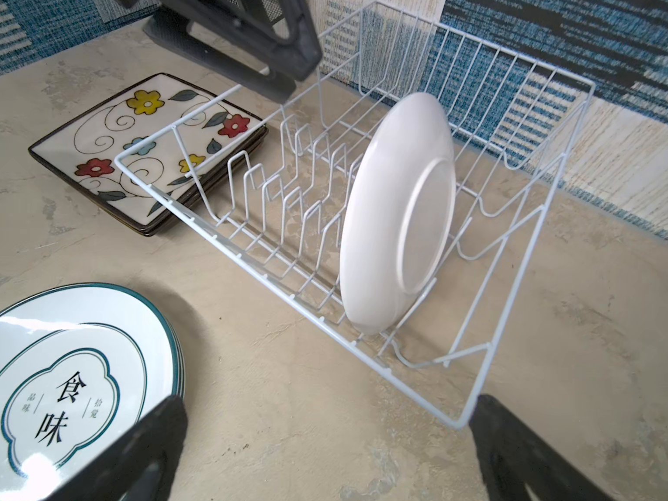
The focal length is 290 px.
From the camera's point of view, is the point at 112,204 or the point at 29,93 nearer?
the point at 112,204

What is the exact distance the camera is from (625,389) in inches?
12.13

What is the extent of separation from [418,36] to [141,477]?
565mm

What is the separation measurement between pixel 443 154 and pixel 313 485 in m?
0.28

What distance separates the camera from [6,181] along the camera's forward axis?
0.38 meters

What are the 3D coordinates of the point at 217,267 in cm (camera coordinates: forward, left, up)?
(34.4, 13.7, -1.9)

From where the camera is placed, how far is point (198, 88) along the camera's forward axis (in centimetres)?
44.1

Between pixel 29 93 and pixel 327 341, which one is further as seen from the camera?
pixel 29 93

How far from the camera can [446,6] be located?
0.42m

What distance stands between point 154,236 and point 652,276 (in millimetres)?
628

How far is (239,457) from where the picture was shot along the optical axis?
25.6 centimetres

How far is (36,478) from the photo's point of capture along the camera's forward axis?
22.7 centimetres

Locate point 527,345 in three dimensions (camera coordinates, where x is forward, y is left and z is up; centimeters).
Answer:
(32.4, -21.0, -9.6)

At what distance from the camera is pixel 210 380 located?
285 millimetres

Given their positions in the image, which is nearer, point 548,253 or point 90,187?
point 90,187

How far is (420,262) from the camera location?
0.818 ft

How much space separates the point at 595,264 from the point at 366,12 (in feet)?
1.59

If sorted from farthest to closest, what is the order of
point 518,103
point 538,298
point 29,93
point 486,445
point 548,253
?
point 29,93 → point 518,103 → point 548,253 → point 538,298 → point 486,445

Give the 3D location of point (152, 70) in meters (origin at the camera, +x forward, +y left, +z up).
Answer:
(0.535, 0.334, 0.309)

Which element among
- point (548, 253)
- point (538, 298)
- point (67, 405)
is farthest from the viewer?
point (548, 253)

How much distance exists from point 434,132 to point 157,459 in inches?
9.00

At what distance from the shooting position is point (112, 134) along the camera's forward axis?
39.4cm

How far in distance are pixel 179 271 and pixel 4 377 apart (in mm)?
162
